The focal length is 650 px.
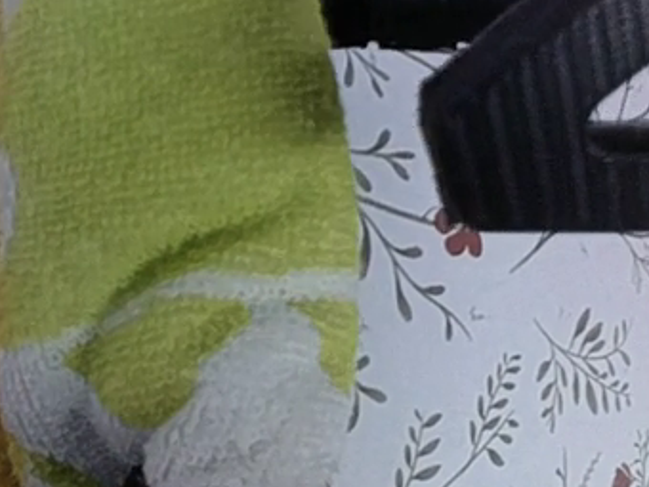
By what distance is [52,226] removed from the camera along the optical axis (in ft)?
0.25

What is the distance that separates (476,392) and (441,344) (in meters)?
0.02

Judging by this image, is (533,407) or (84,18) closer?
(84,18)

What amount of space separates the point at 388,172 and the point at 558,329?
0.07 meters

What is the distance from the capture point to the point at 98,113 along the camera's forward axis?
0.244ft

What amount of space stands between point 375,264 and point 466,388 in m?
0.04

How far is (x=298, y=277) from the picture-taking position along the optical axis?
8.1 centimetres

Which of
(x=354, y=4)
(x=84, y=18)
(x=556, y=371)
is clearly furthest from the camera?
(x=556, y=371)

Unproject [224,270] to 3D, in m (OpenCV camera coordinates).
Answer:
(-0.012, 0.003, 0.078)

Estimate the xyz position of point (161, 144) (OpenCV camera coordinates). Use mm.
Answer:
(-20, -12, 76)

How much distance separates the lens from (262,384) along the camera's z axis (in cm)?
7.6

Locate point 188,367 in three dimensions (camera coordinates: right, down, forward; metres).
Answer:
(-0.016, 0.015, 0.075)

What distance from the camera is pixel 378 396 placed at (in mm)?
142

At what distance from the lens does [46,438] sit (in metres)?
0.08

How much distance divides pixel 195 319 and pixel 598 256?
15.6 cm

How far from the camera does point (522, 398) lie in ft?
0.55

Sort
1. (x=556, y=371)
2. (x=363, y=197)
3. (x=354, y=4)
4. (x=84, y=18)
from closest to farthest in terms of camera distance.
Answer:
(x=84, y=18) < (x=354, y=4) < (x=363, y=197) < (x=556, y=371)

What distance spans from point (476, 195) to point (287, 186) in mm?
28

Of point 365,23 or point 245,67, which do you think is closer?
point 245,67

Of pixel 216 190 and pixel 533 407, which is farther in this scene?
pixel 533 407

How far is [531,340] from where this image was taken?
0.17m

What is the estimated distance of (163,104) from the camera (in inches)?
2.98

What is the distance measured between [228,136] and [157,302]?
0.072ft
